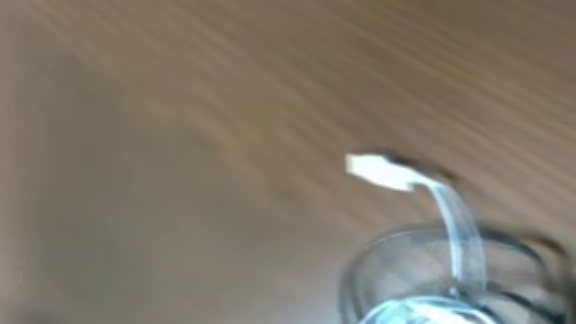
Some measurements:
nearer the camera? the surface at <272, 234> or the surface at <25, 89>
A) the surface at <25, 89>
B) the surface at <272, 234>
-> B)
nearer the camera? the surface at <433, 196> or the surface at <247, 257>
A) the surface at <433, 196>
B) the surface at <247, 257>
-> A)
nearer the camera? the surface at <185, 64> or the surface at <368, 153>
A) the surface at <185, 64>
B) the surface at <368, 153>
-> B)
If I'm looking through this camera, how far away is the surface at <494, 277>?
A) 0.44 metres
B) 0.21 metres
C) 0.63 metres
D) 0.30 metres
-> D)
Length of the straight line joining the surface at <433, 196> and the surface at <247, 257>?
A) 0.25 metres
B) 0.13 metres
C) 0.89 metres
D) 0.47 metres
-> B)
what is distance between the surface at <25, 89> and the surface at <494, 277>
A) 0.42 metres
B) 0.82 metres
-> A)
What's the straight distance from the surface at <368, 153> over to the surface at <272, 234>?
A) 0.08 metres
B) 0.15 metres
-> A)
